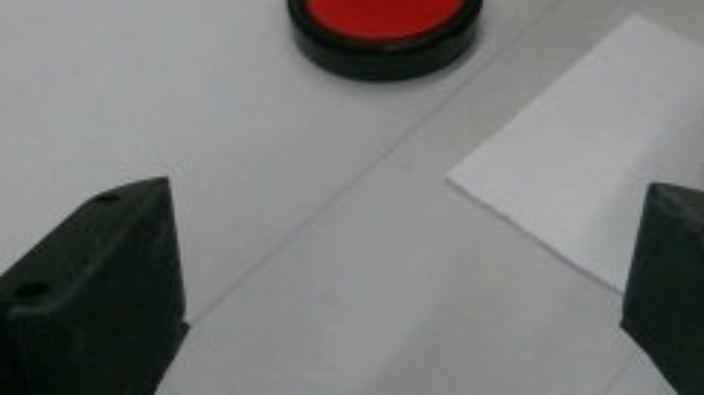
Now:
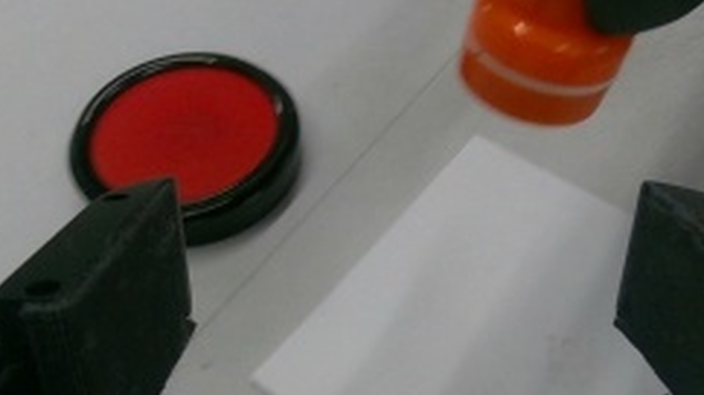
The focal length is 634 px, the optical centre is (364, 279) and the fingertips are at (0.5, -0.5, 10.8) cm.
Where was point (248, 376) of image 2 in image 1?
[443, 174]
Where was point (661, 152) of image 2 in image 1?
out of view
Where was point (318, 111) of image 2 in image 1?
out of view
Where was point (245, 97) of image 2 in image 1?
out of view
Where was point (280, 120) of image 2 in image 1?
out of view
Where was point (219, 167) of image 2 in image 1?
[418, 17]
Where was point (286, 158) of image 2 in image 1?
[475, 14]
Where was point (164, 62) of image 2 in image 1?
out of view
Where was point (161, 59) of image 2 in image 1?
out of view
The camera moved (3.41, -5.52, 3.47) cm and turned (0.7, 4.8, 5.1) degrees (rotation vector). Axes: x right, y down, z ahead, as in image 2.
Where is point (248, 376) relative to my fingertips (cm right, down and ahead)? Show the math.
Match in image 1: (443, 174)
Lens distortion: small
Without the rotation = (443, 174) rotated by (-0.7, -4.8, -5.1) degrees = (380, 178)
Shift in y = 178 - 376 = -198 px
Pixels from centre = 178 - 279 = -101 px
Depth = (focal length * move down - pixels from centre * move ahead) / shift = (634 * (-5.52) - (-101) * 3.47) / (-198) = (-3499.68 - (-350.47)) / (-198) = -3149.21 / (-198) = 15.9 cm
Right of the camera = (x - centre x) * depth / focal length = (248 - 364) * 15.9 / 634 = -2.9 cm
Down from the camera = (y - centre y) * depth / focal length = (376 - 279) * 15.9 / 634 = 2.4 cm
Offset = (right, down, depth) - fingertips = (-2.9, 2.4, 15.9) - (0.5, -0.5, 10.8) = (-3.4, 2.9, 5.1) cm
Between the fingers? no
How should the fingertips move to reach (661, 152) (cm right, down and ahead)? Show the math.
Match in image 1: out of view, so can't triangulate
Depth by eye ~ 19.7 cm
Right of the camera = (x - centre x) * depth / focal length = (661 - 364) * 19.7 / 634 = 9.2 cm
Down from the camera = (y - centre y) * depth / focal length = (152 - 279) * 19.7 / 634 = -3.9 cm
Offset = (right, down, depth) - fingertips = (9.2, -3.9, 19.7) - (0.5, -0.5, 10.8) = (8.7, -3.4, 8.9) cm
Between the fingers? no
